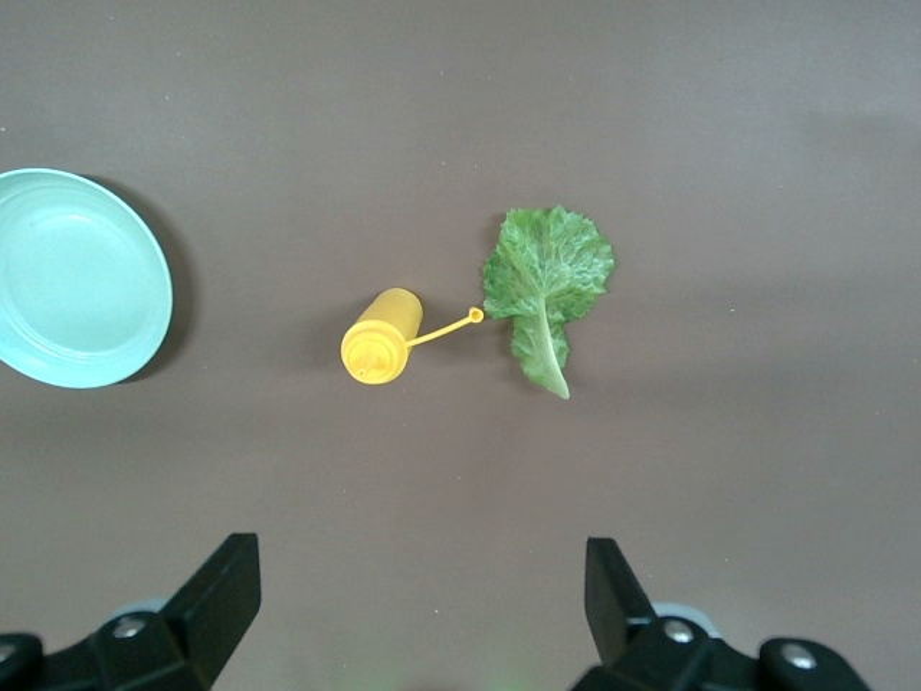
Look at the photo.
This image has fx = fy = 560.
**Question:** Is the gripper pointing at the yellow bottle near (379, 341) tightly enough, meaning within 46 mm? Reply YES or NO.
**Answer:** NO

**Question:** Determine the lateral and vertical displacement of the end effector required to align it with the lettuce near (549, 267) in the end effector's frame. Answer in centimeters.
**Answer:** The in-plane displacement from the gripper axis to the lettuce near (549, 267) amounts to 9.0 cm to the right and 9.2 cm up.

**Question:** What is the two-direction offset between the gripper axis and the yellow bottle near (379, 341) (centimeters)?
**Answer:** Shift 4.5 cm to the left and 3.8 cm up.

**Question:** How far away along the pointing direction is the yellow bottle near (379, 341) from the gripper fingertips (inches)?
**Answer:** Roughly 8.7 in ahead of the tips.

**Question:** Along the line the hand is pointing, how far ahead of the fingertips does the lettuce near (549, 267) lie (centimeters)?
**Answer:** About 34.5 cm.

